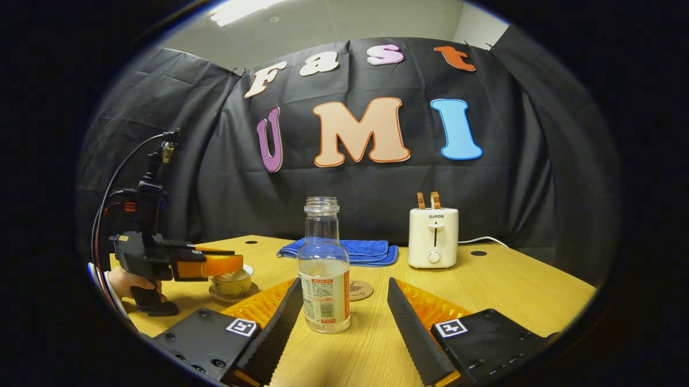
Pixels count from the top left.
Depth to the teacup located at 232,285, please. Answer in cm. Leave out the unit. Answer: 21.8
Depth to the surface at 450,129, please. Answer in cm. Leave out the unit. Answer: 57.0
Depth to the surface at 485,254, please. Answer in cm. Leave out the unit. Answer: 41.7
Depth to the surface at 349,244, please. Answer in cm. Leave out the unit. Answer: 59.8
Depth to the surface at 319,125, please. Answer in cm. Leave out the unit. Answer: 74.4
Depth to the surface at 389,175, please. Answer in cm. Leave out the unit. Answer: 64.6
